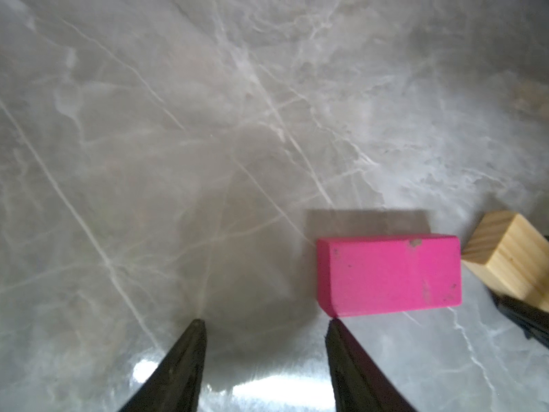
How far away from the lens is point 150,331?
0.308 ft

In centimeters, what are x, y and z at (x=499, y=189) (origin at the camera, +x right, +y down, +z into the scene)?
(11.8, -0.8, 12.6)

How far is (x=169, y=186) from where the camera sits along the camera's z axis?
96 millimetres

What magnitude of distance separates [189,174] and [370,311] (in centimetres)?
9.2

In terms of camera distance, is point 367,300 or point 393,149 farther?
point 393,149

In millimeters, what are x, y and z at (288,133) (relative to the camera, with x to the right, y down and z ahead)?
(6, -31, 106)

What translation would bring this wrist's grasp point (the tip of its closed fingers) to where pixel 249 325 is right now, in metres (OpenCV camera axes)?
(-0.007, 0.000, 0.006)

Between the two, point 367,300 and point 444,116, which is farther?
point 444,116

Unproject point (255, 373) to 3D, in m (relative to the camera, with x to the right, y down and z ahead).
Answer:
(-0.009, 0.069, 0.102)

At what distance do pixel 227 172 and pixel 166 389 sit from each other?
2.84 inches

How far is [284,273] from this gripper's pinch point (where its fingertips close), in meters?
0.024

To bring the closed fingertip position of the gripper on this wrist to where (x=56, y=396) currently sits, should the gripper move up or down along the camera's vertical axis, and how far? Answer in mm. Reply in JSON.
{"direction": "down", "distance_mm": 20}

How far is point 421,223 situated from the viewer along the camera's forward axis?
11.7cm

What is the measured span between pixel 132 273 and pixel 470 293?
0.528 feet

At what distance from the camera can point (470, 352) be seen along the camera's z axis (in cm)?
12.1

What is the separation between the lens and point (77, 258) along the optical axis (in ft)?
0.293

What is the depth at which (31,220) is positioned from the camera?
0.087 metres

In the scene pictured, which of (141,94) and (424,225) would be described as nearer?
(141,94)

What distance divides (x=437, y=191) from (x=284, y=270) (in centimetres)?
8.6

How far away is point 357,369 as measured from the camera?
0.227 feet

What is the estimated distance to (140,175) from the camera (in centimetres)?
9.4

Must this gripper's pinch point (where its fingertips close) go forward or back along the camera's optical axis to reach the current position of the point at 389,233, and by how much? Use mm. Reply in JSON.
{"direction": "forward", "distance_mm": 18}

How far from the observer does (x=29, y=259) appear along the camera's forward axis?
86 mm

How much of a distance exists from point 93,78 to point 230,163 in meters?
0.064

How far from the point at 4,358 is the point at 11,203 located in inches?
2.19
